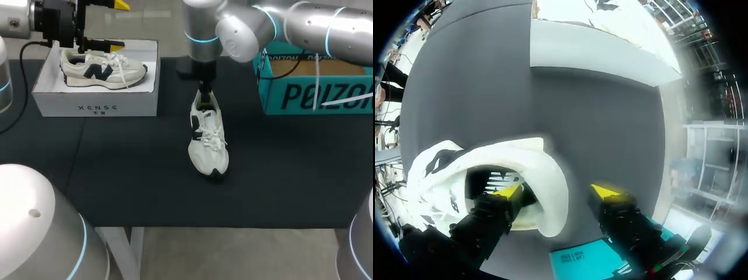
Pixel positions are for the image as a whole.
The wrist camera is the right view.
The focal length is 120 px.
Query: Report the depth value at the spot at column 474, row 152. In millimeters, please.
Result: 90
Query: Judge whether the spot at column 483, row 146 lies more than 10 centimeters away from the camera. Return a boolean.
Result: true
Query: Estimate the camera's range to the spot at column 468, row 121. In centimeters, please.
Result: 15.2
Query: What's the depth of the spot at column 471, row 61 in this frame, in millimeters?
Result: 144
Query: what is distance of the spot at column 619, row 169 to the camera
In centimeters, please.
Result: 20.2
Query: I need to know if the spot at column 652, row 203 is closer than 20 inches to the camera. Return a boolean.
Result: true
